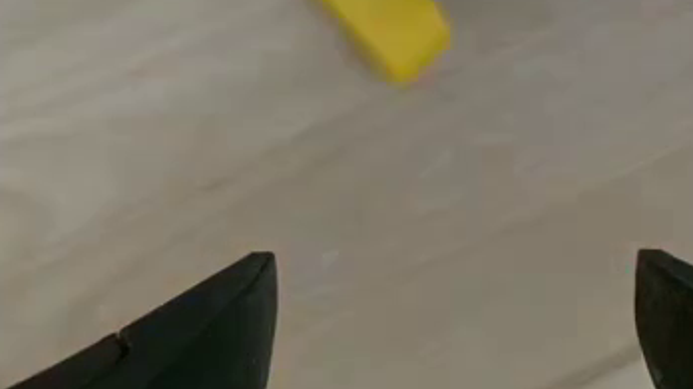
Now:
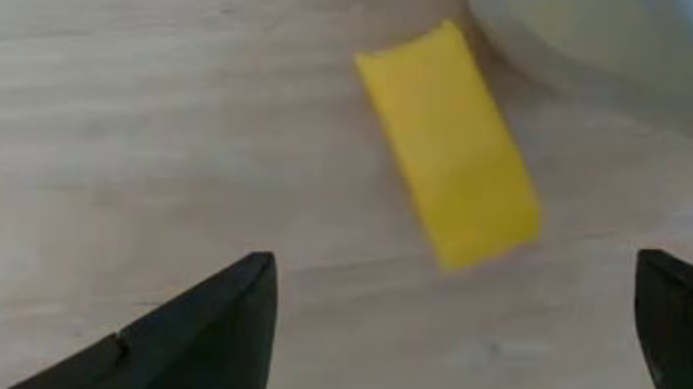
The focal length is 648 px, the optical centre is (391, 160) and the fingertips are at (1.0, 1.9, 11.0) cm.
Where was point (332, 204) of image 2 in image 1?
[312, 78]
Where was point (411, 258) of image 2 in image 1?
[377, 99]
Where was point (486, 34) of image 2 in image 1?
out of view
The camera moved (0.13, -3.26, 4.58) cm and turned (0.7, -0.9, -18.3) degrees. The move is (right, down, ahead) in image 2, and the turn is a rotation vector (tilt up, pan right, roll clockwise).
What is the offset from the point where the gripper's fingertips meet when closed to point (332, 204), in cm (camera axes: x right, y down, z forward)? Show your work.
Same point in image 1: (312, 78)
Lens distortion: small
With the camera's turn undone = (312, 78) rotated by (-0.7, 0.9, 18.3) degrees = (351, 67)
Shift in y = 67 − 204 = -137 px
Pixels from centre = 67 − 160 = -93 px
Depth = (focal length × move down − pixels from centre × move ahead) / shift = (648 × (-3.26) − (-93) × 4.58) / (-137) = (-2112.48 − (-425.94)) / (-137) = -1686.54 / (-137) = 12.3 cm
Right of the camera = (x − centre x) × depth / focal length = (332 − 391) × 12.3 / 648 = -1.1 cm
Down from the camera = (y − centre y) × depth / focal length = (204 − 160) × 12.3 / 648 = 0.8 cm
Offset = (right, down, depth) − fingertips = (-1.1, 0.8, 12.3) − (1.0, 1.9, 11.0) = (-2.1, -1.1, 1.3) cm
Would closing now pinch that exact spot? no
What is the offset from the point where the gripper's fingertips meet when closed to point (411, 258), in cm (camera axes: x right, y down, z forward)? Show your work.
Same point in image 1: (377, 99)
Lens distortion: small
With the camera's turn undone = (377, 99) rotated by (-0.7, 0.9, 18.3) degrees = (406, 107)
Shift in y = 107 − 258 = -151 px
Pixels from centre = 107 − 160 = -53 px
Depth = (focal length × move down − pixels from centre × move ahead) / shift = (648 × (-3.26) − (-53) × 4.58) / (-151) = (-2112.48 − (-242.74)) / (-151) = -1869.74 / (-151) = 12.4 cm
Right of the camera = (x − centre x) × depth / focal length = (411 − 391) × 12.4 / 648 = 0.4 cm
Down from the camera = (y − centre y) × depth / focal length = (258 − 160) × 12.4 / 648 = 1.9 cm
Offset = (right, down, depth) − fingertips = (0.4, 1.9, 12.4) − (1.0, 1.9, 11.0) = (-0.6, 0.0, 1.4) cm
Would closing now pinch that exact spot? maybe
